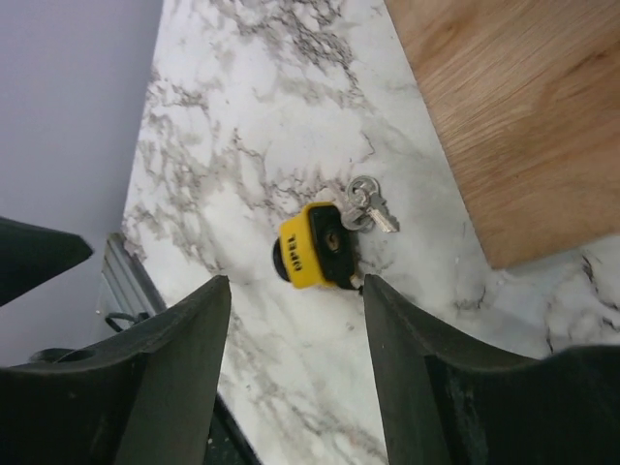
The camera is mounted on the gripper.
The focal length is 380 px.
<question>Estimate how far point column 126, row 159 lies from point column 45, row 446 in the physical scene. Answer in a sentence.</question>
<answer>The segment joining point column 45, row 446 and point column 126, row 159 has a length of 23.5 in.</answer>
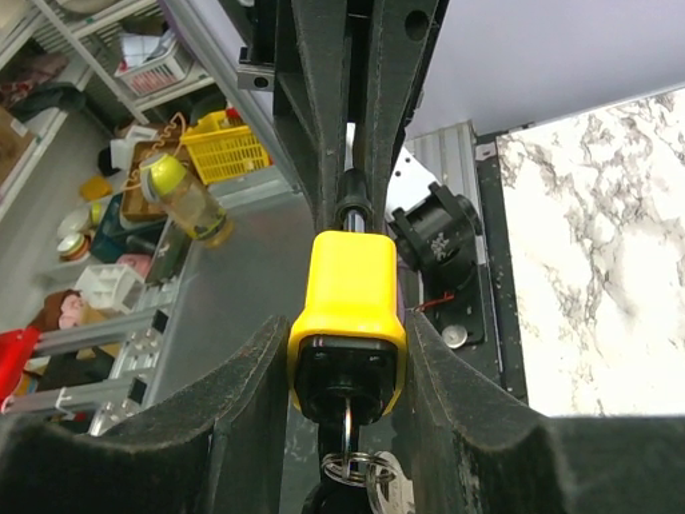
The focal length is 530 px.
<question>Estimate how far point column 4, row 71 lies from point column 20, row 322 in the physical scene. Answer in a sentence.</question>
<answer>The segment joining point column 20, row 322 and point column 4, row 71 has a length of 43.2 in.</answer>
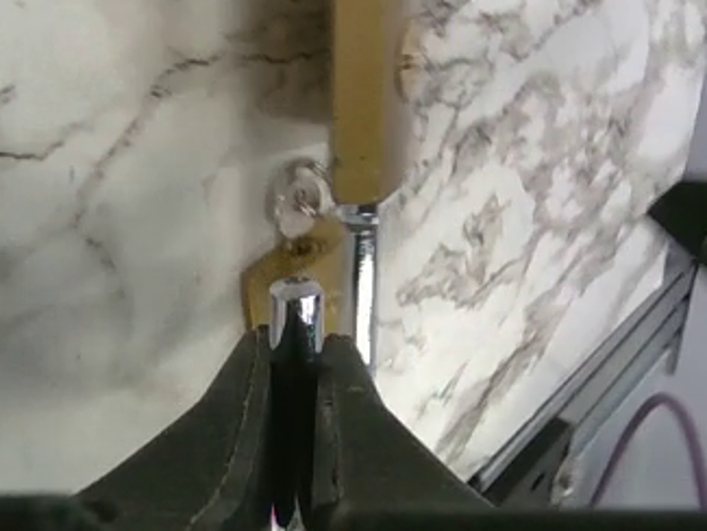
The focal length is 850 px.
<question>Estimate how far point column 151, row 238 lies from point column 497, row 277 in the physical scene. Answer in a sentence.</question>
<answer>The segment joining point column 497, row 277 and point column 151, row 238 has a length of 7.3 in.</answer>
